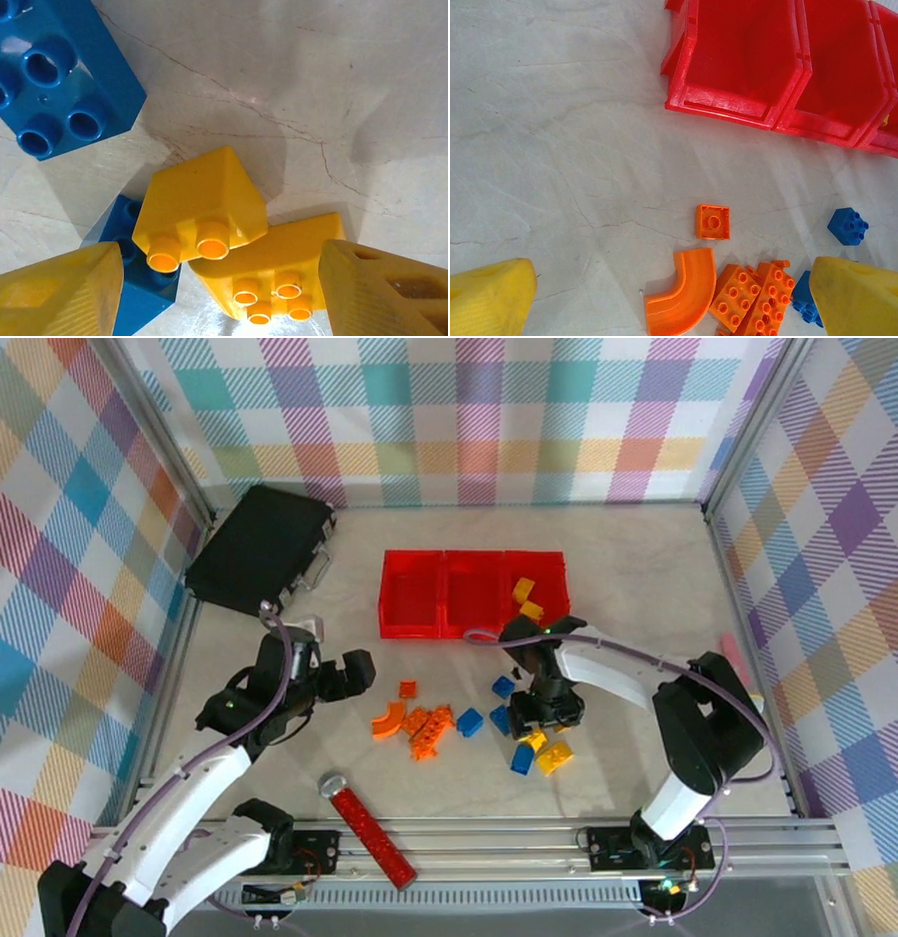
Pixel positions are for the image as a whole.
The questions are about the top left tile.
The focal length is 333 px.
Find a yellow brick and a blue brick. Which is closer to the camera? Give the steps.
Yellow brick: at (198, 201), depth ≈ 9.6 cm
Blue brick: at (42, 45), depth ≈ 7.2 cm
Compare the depths: 7.2 < 9.6
Closer: blue brick
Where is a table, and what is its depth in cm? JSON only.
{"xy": [303, 58], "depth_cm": 9.2}
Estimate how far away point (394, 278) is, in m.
0.069
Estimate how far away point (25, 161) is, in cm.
12.1
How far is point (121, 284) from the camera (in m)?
0.092
